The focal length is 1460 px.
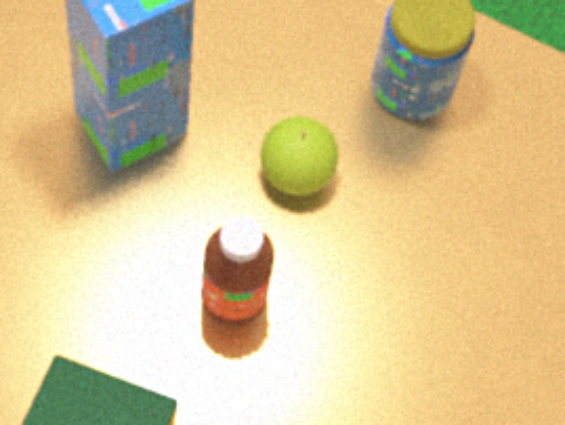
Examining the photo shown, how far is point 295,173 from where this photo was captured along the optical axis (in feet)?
3.808

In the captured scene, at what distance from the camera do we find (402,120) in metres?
1.244

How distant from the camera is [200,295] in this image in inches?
45.41

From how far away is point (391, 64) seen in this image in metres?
1.183

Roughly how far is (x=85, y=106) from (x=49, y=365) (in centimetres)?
21.2

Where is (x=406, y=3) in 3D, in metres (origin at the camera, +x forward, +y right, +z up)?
(1.158, 0.099, 0.167)

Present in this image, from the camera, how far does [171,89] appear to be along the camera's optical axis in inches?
44.59

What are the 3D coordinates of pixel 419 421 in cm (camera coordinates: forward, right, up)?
(113.3, 10.5, -16.1)

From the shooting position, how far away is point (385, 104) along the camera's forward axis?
123.6 cm

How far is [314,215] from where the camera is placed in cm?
119.9

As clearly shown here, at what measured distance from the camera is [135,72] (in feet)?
3.538

